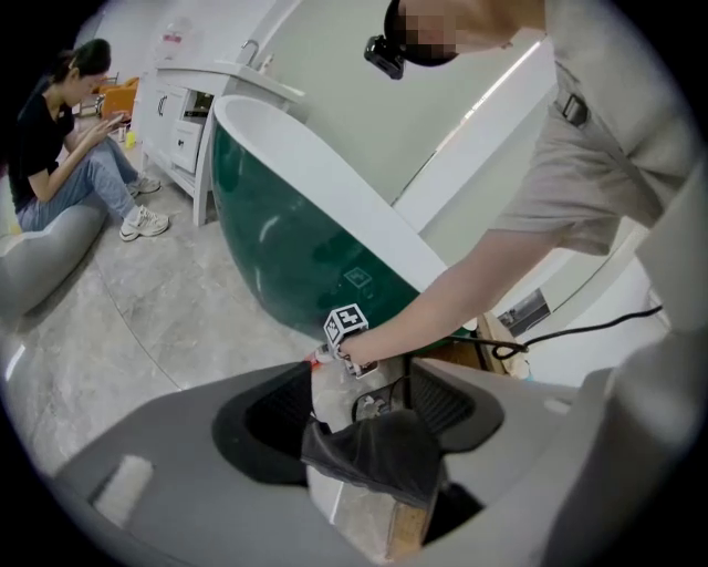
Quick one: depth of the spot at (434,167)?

That's 73.4 cm.

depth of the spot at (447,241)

Looks like 102.1 cm.

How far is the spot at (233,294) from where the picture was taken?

It's about 63.1 cm away.

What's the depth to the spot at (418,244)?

It's roughly 86.1 cm from the lens.

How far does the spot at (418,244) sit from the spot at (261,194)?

My estimate is 78.4 cm.

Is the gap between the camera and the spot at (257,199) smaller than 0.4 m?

yes

